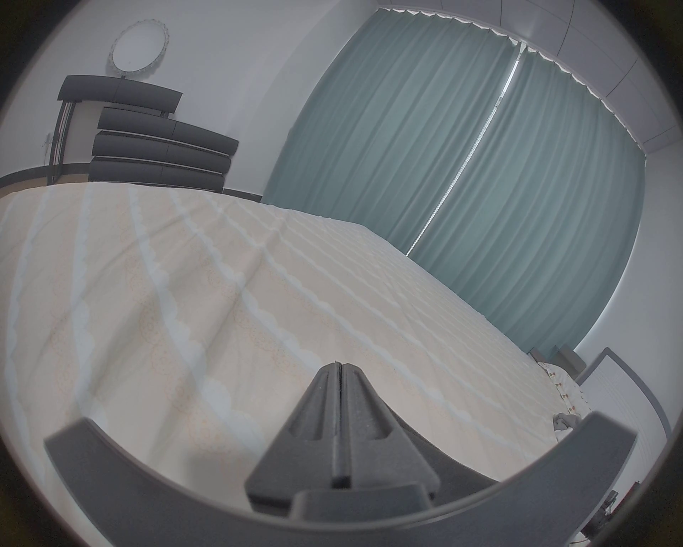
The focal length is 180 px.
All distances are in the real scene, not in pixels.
distance from pixel (289, 251) to pixel (314, 115): 6 feet.
pixel (289, 251) observed depth: 1 foot.
distance between pixel (209, 239) and pixel (443, 282): 5 feet.
